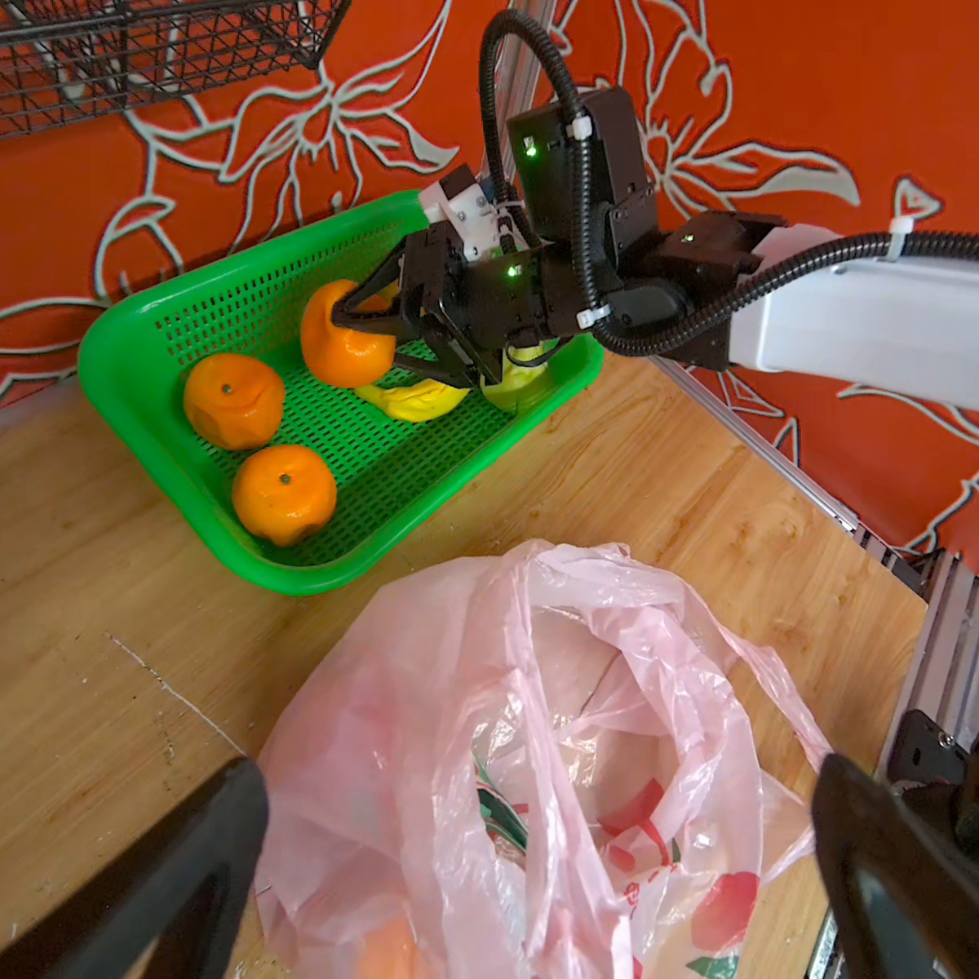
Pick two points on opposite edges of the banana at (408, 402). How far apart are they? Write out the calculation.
Actual size ≈ 8.4 cm
Opposite edges: (376, 406), (465, 396)
Size in the image = sqrt((465 - 376)^2 + (406 - 396)^2) = 90 px
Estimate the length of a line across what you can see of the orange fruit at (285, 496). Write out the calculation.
Actual size ≈ 7.0 cm
Opposite edges: (259, 451), (308, 535)
Size in the image = sqrt((308 - 259)^2 + (535 - 451)^2) = 97 px
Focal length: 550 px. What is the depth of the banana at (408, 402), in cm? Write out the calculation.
Depth = focal length * actual size / size in the image = 550 * 8.4 / 90 = 51.3 cm
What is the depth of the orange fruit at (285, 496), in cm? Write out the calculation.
Depth = focal length * actual size / size in the image = 550 * 7.0 / 97 = 39.7 cm
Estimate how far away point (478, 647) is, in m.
0.23
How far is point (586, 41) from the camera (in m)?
0.61
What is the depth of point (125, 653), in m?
0.38
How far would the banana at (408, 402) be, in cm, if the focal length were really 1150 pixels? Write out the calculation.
Depth = focal length * actual size / size in the image = 1150 * 8.4 / 90 = 107.3 cm
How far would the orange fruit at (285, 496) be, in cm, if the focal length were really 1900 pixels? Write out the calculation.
Depth = focal length * actual size / size in the image = 1900 * 7.0 / 97 = 137.1 cm
